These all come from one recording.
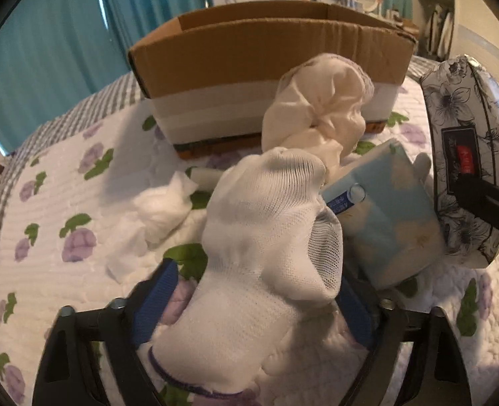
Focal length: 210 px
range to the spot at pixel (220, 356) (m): 0.064
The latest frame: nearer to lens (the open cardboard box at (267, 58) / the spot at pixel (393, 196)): spot at pixel (393, 196)
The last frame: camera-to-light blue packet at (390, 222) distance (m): 0.085
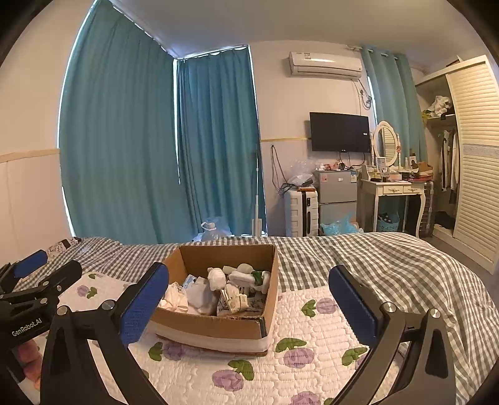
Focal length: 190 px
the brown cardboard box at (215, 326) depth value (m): 0.212
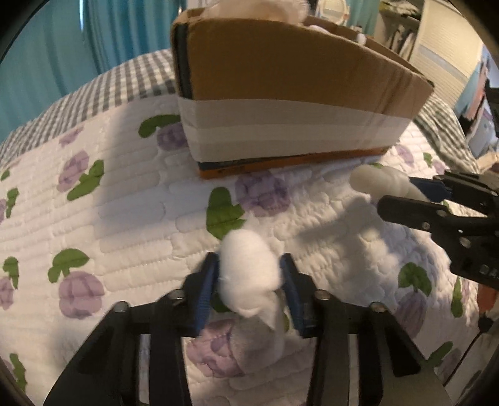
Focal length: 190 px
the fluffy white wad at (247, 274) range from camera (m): 0.090
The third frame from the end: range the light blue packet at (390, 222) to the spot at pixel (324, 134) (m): 0.059
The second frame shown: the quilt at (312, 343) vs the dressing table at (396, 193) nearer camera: quilt
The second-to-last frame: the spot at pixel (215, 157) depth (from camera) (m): 2.084
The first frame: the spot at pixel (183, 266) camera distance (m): 0.137
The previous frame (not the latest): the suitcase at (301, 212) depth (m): 1.675
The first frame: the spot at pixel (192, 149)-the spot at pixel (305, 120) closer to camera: spot at pixel (305, 120)
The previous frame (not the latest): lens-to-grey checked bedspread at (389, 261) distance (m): 0.365
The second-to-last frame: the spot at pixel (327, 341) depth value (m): 0.244
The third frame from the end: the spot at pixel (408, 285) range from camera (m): 0.103
